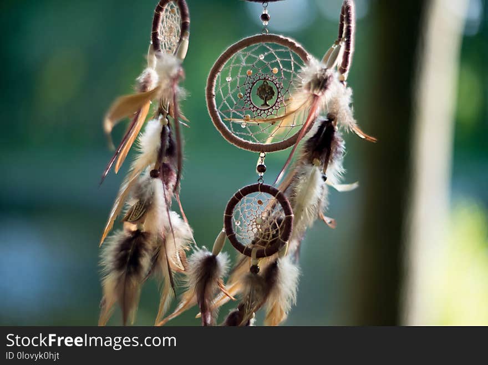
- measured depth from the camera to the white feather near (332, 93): 57.9 centimetres
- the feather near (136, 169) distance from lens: 60.9 centimetres
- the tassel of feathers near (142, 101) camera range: 55.5 centimetres
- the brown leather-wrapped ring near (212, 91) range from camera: 61.1 centimetres
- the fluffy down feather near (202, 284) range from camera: 60.3 centimetres
